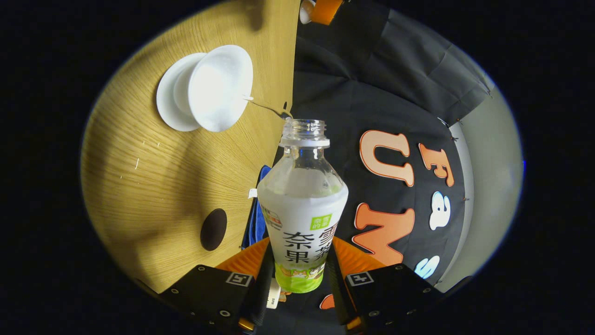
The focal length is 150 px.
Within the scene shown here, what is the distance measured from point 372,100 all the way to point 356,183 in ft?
1.81

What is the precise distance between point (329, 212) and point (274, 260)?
0.08 metres

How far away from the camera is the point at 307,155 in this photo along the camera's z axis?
84mm

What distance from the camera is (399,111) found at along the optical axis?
663 millimetres

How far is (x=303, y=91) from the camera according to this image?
0.66 meters

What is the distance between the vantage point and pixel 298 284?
0.355ft

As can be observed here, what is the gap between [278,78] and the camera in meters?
0.40

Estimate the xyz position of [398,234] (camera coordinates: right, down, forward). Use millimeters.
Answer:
(409, 294, 461)

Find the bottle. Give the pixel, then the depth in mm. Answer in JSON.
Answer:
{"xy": [302, 209], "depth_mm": 71}

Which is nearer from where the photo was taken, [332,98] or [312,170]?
[312,170]

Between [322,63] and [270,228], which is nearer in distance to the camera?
[270,228]

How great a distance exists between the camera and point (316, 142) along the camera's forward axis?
8.0 cm

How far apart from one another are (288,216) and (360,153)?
0.59 meters

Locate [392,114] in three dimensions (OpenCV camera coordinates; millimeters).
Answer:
(513, -359, 651)

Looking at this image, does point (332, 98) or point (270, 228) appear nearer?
point (270, 228)

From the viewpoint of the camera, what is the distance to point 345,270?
0.08m

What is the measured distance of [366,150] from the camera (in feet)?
1.95

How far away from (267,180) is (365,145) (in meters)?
0.62
